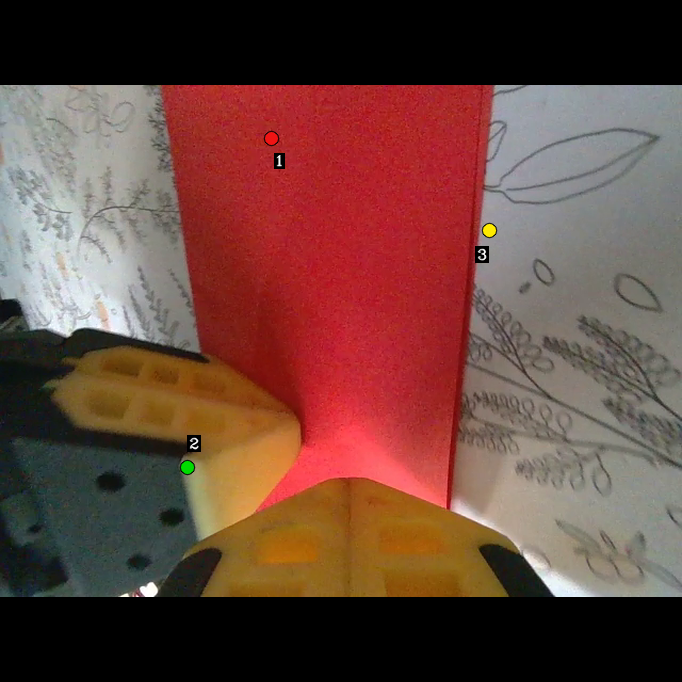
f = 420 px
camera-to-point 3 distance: 2.8 inches
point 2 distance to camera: 3.7 inches
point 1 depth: 3.9 inches
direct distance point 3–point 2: 3.2 inches
